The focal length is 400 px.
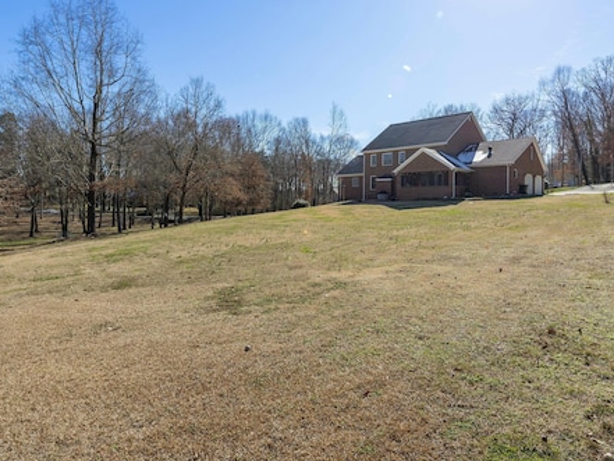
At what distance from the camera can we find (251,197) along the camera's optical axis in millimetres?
41929

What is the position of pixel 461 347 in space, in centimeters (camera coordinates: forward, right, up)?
(444, 170, -127)

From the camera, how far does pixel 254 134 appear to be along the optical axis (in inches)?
2048

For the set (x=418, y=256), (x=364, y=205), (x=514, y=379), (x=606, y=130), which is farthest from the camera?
(x=606, y=130)

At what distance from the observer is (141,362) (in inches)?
182

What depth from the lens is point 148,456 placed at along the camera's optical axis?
301cm

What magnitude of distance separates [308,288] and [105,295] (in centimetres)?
406

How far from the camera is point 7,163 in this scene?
3139cm

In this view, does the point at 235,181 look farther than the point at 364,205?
Yes

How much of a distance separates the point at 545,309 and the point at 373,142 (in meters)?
35.0

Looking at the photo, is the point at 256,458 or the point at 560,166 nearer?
the point at 256,458

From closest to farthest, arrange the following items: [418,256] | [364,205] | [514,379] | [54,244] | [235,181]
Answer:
[514,379] < [418,256] < [54,244] < [364,205] < [235,181]

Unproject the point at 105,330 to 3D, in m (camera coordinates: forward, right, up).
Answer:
(5.86, -2.84, -1.40)

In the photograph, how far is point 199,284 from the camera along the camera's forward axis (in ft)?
28.3

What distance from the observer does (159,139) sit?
32142 millimetres

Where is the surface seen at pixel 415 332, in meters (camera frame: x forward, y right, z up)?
(4.98, 1.33, -1.23)

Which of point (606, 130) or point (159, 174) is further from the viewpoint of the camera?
point (606, 130)

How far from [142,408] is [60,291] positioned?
6364 millimetres

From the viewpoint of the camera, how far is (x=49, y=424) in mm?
3468

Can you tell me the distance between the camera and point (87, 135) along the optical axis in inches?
963

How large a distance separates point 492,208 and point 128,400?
21.5 meters

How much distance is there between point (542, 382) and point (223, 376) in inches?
118

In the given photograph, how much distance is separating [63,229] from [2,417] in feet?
105
